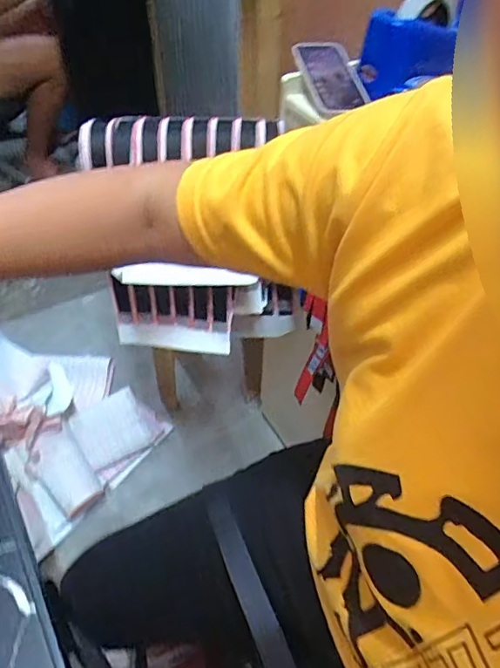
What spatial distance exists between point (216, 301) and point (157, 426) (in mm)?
535

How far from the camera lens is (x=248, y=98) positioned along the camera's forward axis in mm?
1492

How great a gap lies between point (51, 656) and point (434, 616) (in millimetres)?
267

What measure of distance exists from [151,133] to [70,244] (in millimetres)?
378

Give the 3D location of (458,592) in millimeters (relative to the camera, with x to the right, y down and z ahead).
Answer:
(109, 135, 255)

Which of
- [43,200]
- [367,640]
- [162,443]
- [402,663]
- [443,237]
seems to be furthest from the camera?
[162,443]

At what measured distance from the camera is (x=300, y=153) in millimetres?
300

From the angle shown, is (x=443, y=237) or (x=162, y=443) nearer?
(x=443, y=237)

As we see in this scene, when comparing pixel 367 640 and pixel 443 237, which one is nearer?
pixel 443 237

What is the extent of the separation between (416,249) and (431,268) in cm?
1.2

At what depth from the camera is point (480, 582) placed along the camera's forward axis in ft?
0.808

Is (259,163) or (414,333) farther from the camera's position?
(259,163)

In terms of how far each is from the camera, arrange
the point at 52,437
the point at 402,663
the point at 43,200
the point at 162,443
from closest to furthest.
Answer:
the point at 402,663 → the point at 43,200 → the point at 52,437 → the point at 162,443

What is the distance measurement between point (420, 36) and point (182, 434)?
965 mm

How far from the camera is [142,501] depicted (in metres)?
1.162

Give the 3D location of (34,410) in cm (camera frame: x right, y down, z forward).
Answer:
(-48.1, 17.0, 108.7)

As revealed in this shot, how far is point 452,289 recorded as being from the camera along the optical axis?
0.240 m

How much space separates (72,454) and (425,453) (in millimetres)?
1009

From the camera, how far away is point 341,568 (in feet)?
1.228

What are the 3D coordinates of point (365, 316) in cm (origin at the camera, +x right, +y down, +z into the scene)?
(6.7, -1.0, 28.1)

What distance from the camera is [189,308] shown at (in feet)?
2.714

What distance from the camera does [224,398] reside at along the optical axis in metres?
1.275

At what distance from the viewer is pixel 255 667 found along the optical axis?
1.800 feet
